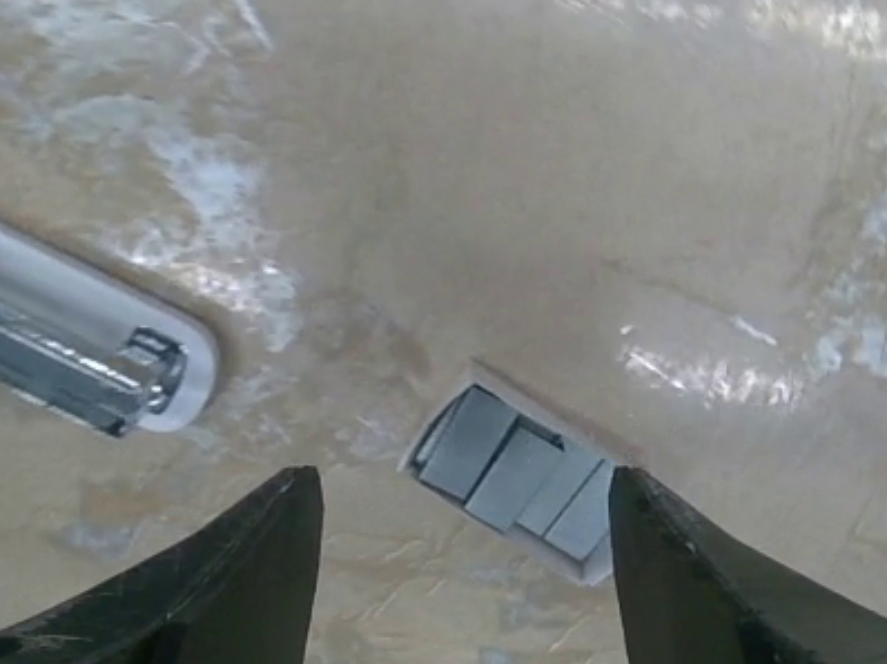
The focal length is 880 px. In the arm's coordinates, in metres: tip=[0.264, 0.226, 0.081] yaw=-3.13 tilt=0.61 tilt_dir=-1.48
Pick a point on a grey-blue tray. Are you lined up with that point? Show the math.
Grey-blue tray: at (518, 466)
Spot straight below the gripper: (478, 400)
Gap right in the picture ≈ 0.010 m
Gap up in the picture ≈ -0.016 m
Picture right, in the arm's axes = (cos(yaw), sin(yaw)) = (cos(-3.13), sin(-3.13)) = (-1.000, -0.012)
Picture up, in the arm's axes = (-sin(yaw), cos(yaw)) = (0.012, -1.000)
Move = gap right × picture right + gap up × picture up = 0.010 × (-1.000, -0.012) + (-0.016) × (0.012, -1.000) = (-0.010, 0.016) m
Goal = tip + move = (0.264, 0.226) + (-0.010, 0.016) = (0.254, 0.242) m
Length of the move = √((-0.010)² + 0.016²) = 0.019 m
Lined up (within 0.02 m)? 0.019 < 0.02, so yes
